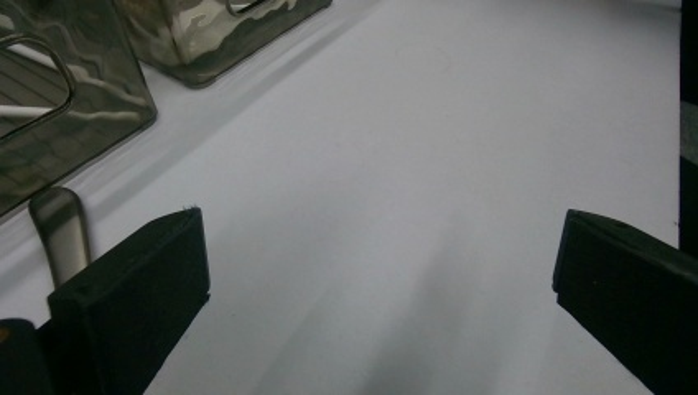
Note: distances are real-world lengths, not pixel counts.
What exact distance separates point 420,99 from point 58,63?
0.18 meters

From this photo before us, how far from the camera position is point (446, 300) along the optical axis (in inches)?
5.85

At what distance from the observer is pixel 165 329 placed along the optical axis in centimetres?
7.0

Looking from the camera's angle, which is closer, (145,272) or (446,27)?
(145,272)

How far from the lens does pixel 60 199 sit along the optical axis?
155mm

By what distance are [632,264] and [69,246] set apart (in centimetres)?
18.6

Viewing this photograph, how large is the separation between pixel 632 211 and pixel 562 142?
0.177ft

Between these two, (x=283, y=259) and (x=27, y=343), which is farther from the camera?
(x=283, y=259)

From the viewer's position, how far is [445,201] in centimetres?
18.0

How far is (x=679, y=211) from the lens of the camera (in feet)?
0.62

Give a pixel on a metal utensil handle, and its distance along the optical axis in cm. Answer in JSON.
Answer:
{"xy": [58, 229], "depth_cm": 14.8}

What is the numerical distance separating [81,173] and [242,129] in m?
0.08

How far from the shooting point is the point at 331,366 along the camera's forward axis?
5.11 inches

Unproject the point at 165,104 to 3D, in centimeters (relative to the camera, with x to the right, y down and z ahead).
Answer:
(-10.5, -5.4, 20.4)

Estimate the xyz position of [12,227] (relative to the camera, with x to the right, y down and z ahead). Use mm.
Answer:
(-143, 13, 150)

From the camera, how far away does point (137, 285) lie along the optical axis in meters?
0.06

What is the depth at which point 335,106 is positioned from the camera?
0.22 meters

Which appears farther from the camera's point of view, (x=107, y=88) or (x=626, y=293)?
(x=107, y=88)
